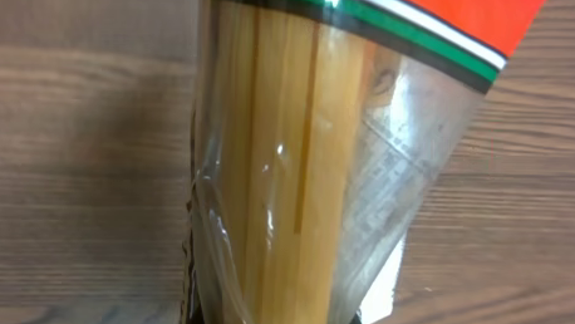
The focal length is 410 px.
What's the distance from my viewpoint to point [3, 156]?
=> About 24.3 cm.
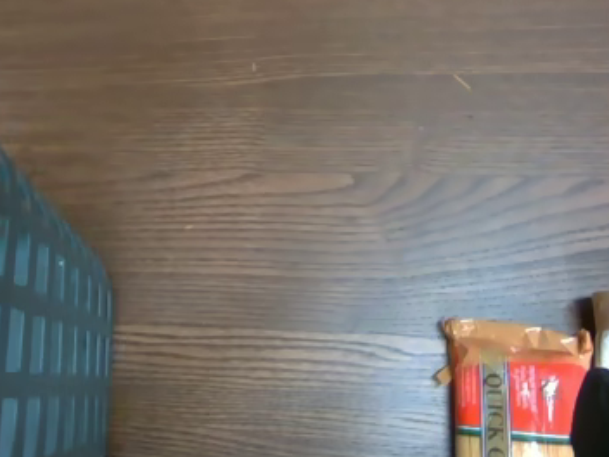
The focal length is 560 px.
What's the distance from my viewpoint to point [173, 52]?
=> About 48.2 cm.
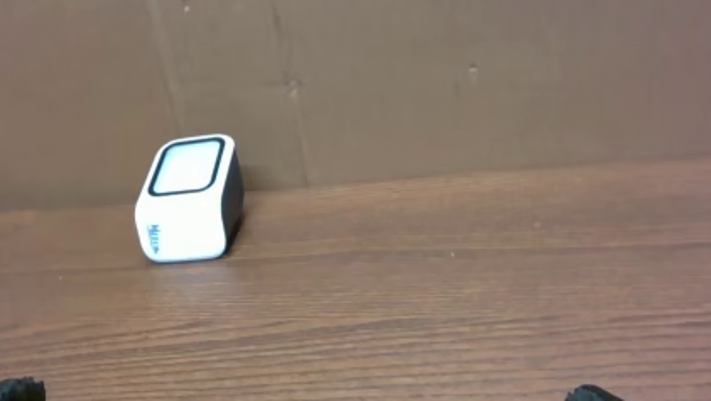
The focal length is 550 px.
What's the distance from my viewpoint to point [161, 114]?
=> About 64.9 cm.
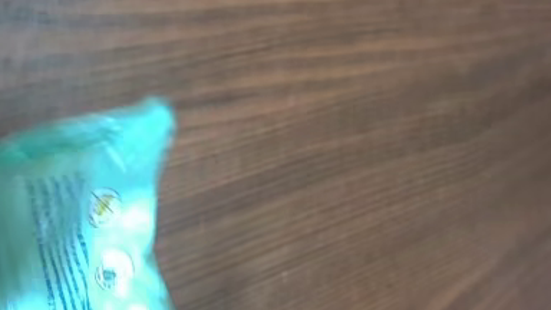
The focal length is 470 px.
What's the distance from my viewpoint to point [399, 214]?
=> About 23.1 cm.
